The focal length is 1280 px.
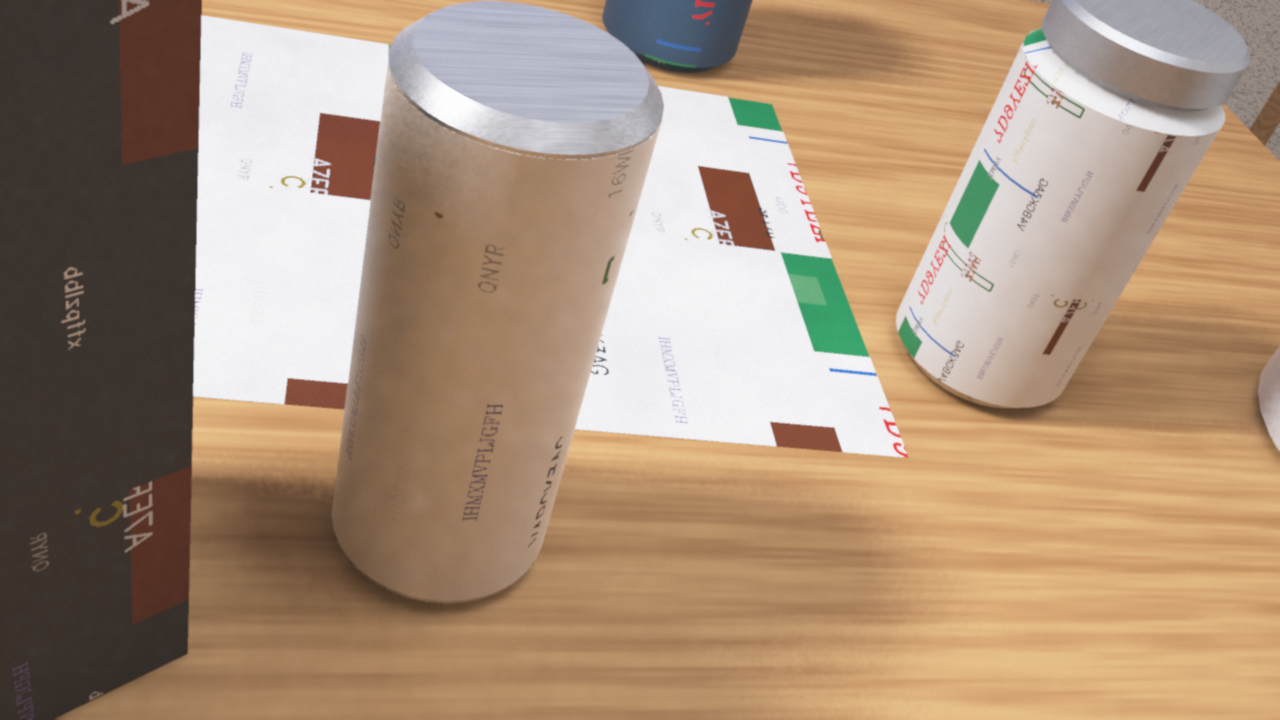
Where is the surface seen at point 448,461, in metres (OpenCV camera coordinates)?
(-0.041, 0.022, 0.273)

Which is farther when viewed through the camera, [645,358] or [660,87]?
[660,87]

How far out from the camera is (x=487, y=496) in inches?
11.11

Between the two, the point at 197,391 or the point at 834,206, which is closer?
the point at 197,391

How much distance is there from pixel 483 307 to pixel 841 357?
0.200 meters

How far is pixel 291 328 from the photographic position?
36.9cm

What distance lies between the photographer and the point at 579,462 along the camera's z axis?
35.6 centimetres

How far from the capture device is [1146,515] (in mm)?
397

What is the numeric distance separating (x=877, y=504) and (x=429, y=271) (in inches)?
6.99

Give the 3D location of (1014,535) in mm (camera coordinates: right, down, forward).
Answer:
(110, 51, 376)

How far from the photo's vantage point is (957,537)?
370 millimetres

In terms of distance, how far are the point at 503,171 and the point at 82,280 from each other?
0.071 m

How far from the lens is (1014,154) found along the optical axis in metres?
0.371

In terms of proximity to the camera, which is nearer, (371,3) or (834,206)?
(834,206)

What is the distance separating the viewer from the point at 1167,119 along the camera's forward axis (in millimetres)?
349

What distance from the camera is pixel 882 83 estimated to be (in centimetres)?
58.9

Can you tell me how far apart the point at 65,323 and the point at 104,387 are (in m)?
0.017

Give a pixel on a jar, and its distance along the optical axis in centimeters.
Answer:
[1066, 193], 36.4 centimeters
